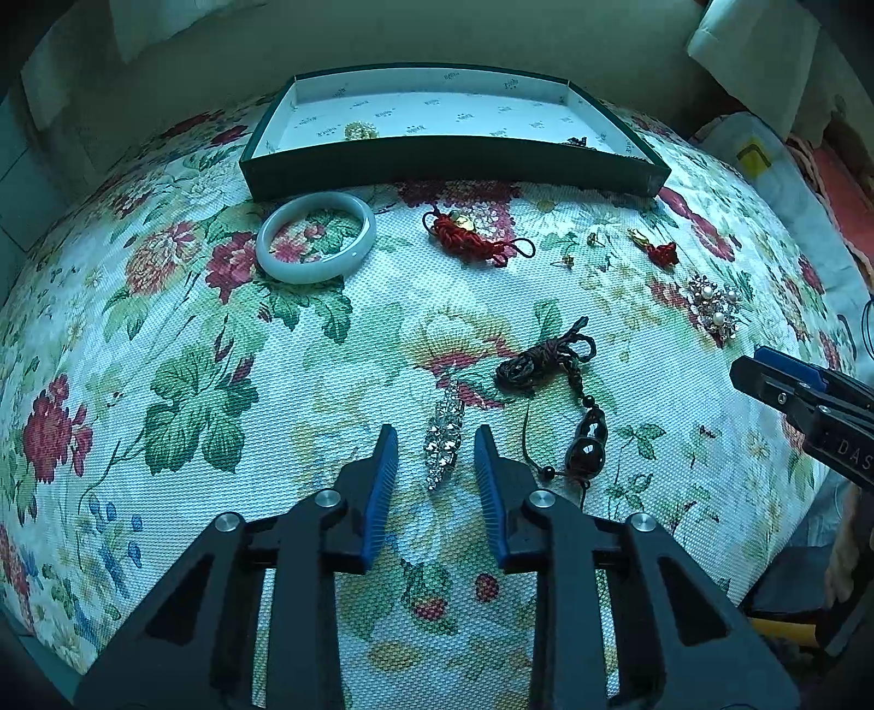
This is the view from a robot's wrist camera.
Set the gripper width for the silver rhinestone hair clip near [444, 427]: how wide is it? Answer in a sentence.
I'd say 1.4 centimetres.
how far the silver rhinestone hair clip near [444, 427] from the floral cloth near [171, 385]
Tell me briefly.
Around 13.7 centimetres.
